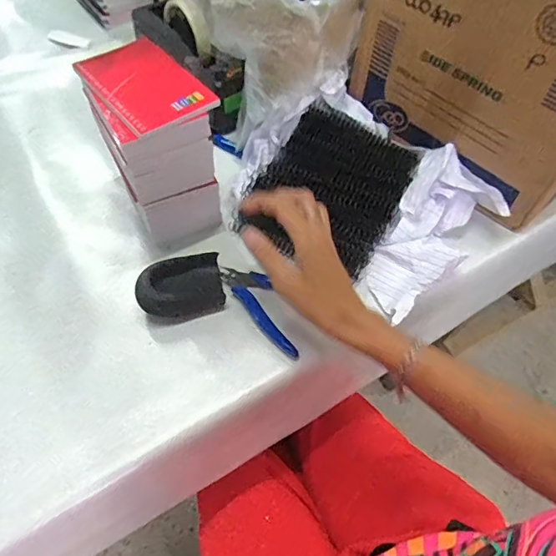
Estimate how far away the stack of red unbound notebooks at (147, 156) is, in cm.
49.7
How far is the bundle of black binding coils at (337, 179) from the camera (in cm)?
55.1
